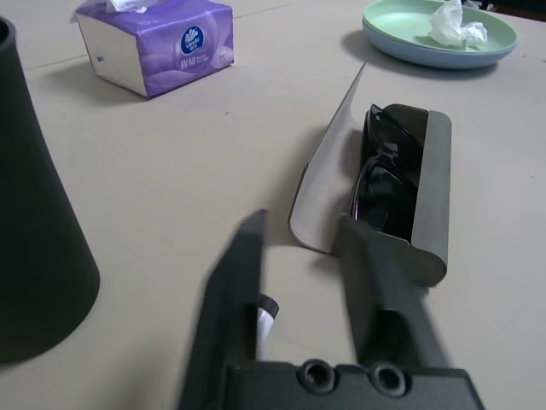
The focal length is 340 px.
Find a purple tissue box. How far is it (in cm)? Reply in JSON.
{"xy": [150, 53], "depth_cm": 29.2}
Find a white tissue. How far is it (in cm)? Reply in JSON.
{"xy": [446, 20], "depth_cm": 41.7}
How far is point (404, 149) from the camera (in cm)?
24.4
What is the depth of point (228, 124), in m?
0.295
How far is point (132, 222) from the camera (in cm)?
20.7
